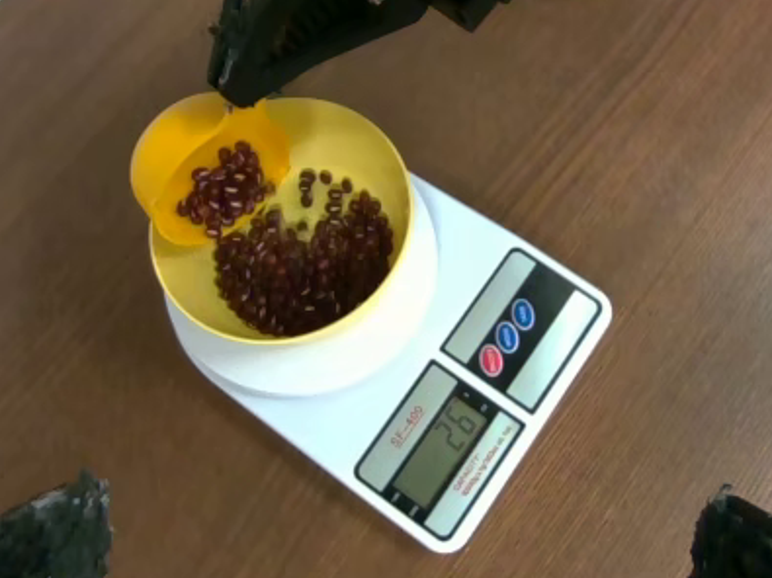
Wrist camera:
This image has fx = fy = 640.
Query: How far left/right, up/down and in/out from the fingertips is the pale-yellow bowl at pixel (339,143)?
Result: left by 3.6 cm, up by 0.4 cm, forward by 24.3 cm
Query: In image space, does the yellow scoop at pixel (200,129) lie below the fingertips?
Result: no
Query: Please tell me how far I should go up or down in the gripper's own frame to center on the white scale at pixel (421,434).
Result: down by 12.2 cm
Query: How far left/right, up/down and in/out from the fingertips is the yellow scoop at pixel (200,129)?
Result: left by 8.0 cm, up by 2.4 cm, forward by 17.4 cm
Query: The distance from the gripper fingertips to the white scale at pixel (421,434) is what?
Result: roughly 21.5 cm
